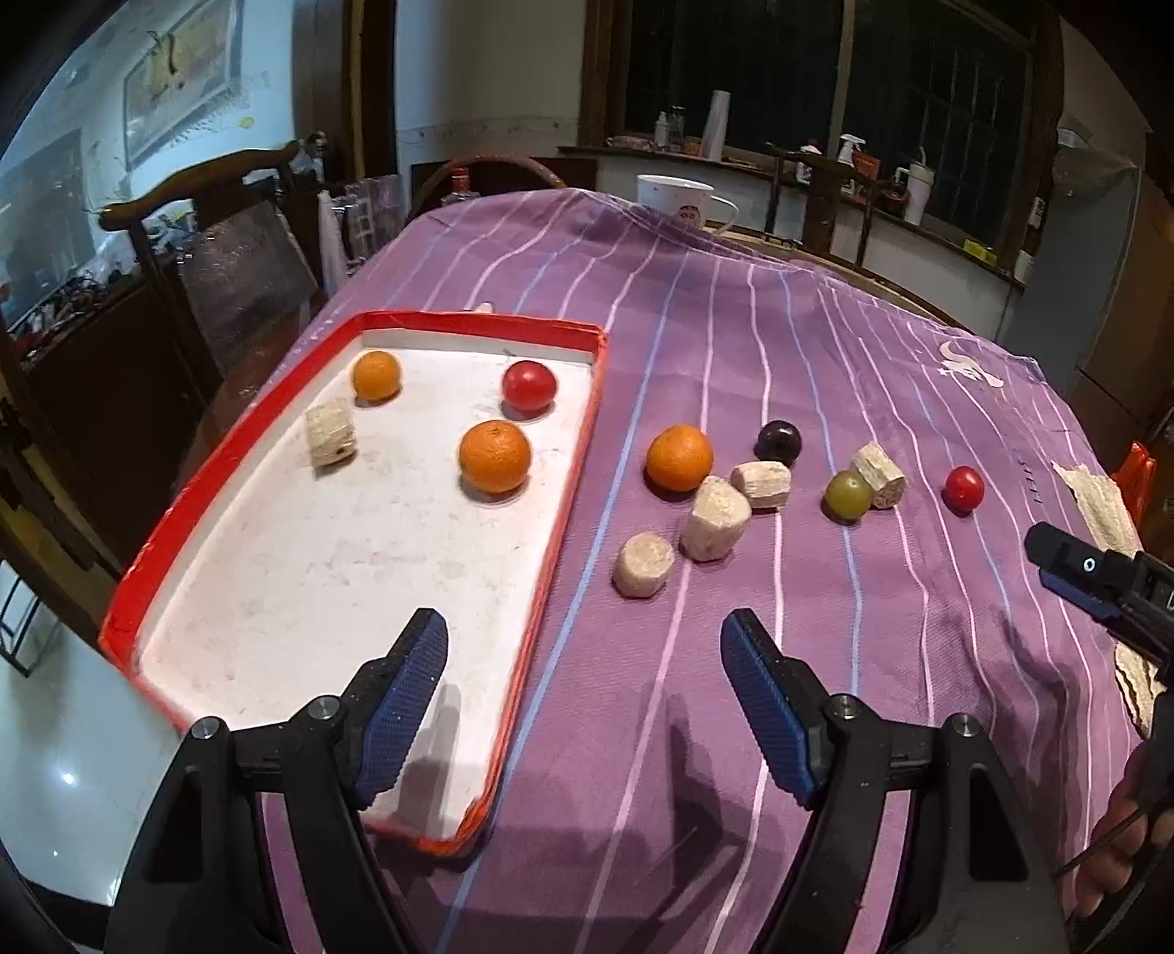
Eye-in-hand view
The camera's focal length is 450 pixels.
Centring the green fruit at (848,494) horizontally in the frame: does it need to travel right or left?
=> left
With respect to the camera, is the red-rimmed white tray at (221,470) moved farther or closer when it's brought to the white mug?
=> farther
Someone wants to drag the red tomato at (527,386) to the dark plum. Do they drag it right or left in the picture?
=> right
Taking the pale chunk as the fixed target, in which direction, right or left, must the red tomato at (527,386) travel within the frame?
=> left
